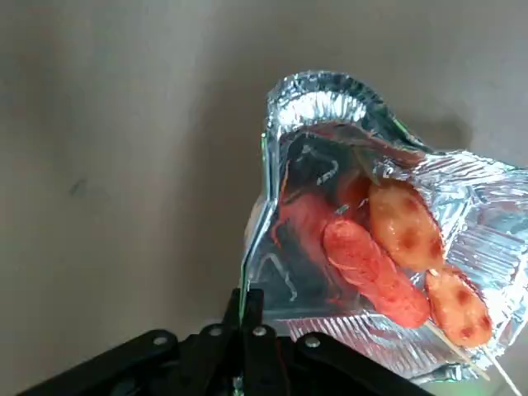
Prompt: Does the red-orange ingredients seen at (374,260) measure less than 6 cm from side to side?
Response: yes

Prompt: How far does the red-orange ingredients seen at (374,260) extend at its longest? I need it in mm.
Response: approx. 71 mm

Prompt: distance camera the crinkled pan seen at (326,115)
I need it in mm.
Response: approx. 148 mm

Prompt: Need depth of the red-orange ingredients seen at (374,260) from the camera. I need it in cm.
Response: approx. 16.3 cm

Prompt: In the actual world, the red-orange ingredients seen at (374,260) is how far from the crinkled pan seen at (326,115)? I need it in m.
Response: approx. 0.076 m

